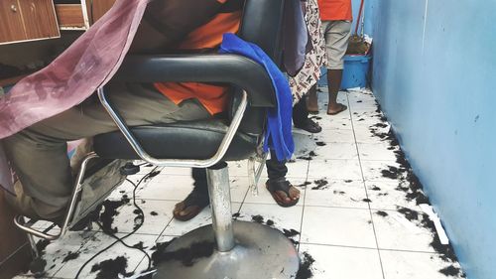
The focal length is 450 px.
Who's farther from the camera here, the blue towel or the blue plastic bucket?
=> The blue plastic bucket.
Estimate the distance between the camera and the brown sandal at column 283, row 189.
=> 2.10 m.
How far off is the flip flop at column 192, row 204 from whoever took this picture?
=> 2.05 m.
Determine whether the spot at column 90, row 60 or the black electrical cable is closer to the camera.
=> The spot at column 90, row 60.
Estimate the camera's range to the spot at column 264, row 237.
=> 1.80 m.
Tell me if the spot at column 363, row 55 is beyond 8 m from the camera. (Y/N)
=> N.
